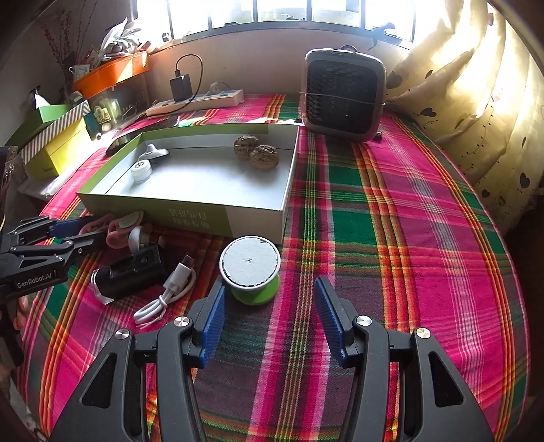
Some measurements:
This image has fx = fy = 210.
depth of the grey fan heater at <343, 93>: 22 cm
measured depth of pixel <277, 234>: 14 cm
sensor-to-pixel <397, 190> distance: 20 cm
